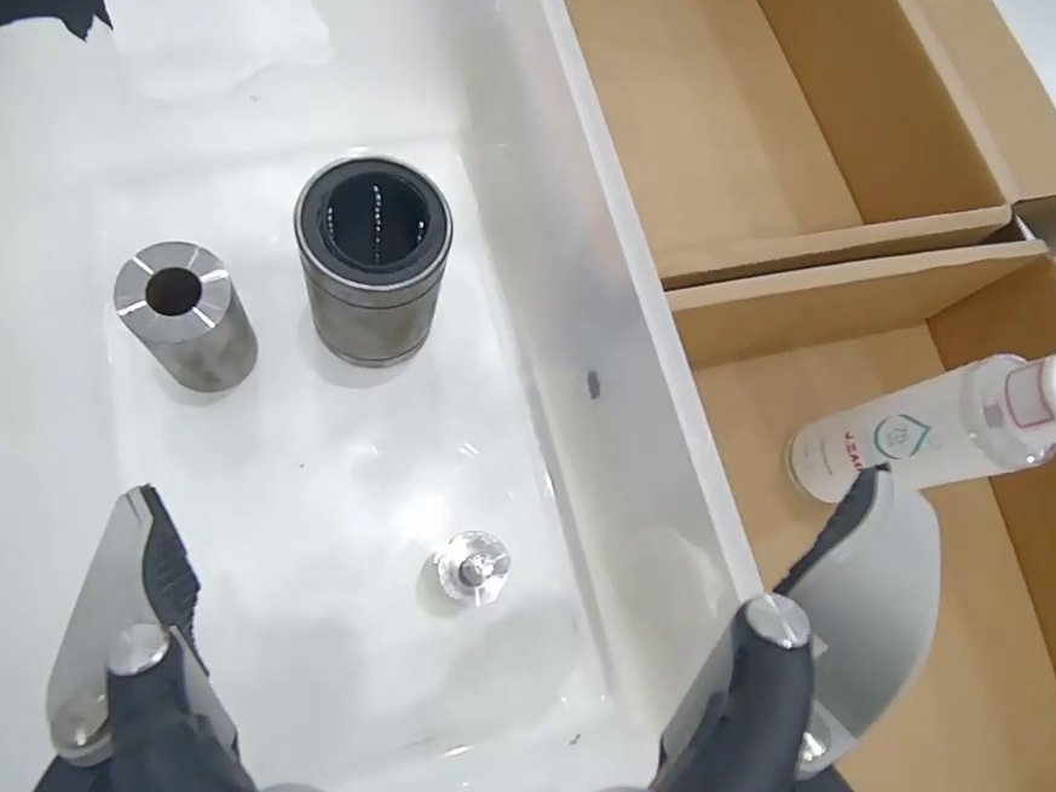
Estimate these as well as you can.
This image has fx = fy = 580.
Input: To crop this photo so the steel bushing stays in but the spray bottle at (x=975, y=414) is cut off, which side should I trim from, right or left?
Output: right
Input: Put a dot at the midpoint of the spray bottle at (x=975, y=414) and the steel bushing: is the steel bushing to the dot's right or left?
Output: left
